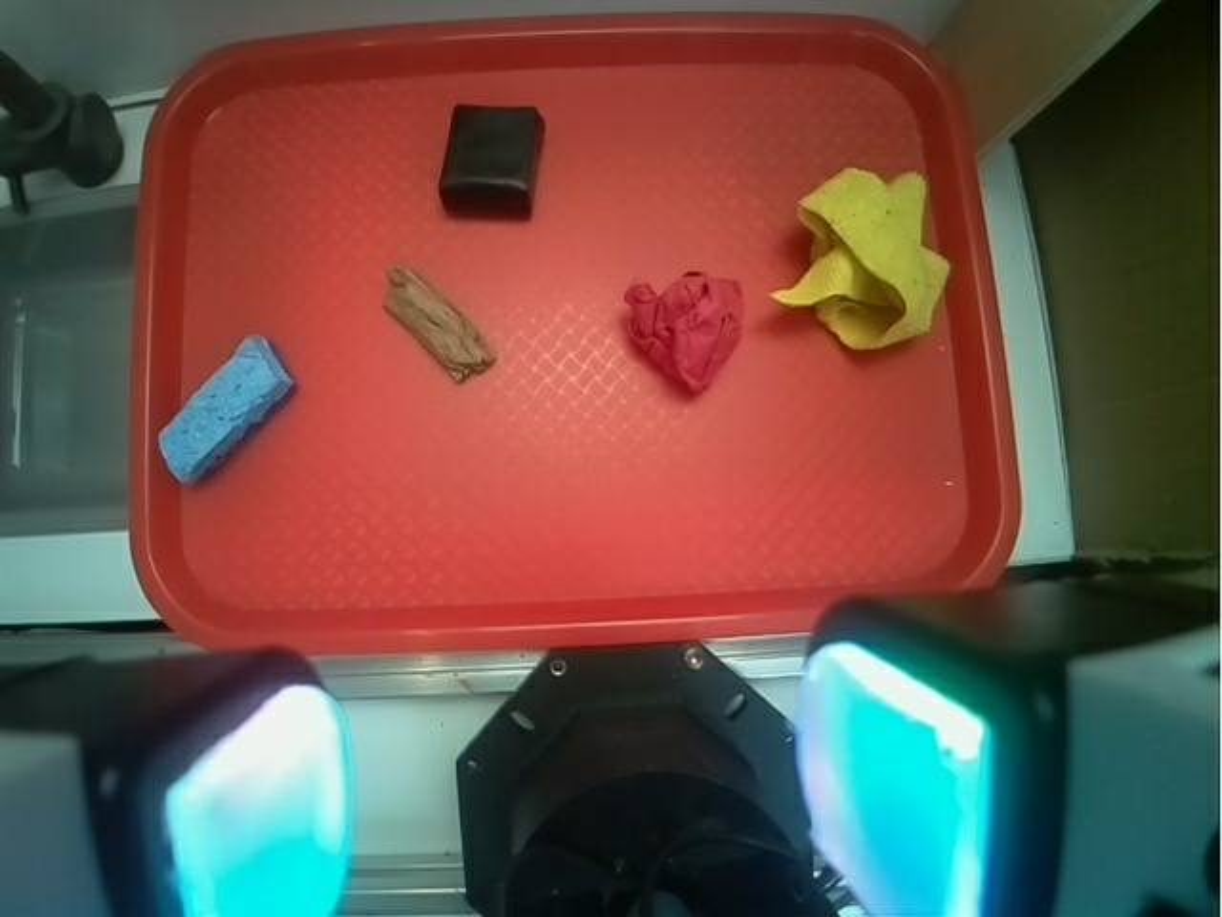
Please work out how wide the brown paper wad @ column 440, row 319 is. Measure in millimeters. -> About 24 millimeters, judging by the image.
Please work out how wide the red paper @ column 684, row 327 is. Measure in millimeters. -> About 50 millimeters, judging by the image.
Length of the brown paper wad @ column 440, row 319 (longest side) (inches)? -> I'd say 2.6 inches.
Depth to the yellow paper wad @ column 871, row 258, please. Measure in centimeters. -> It's about 26.5 centimeters away.
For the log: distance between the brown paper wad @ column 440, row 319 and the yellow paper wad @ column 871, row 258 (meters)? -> Straight line: 0.194 meters.
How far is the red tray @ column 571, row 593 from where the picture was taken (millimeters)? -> I'd say 292 millimeters.
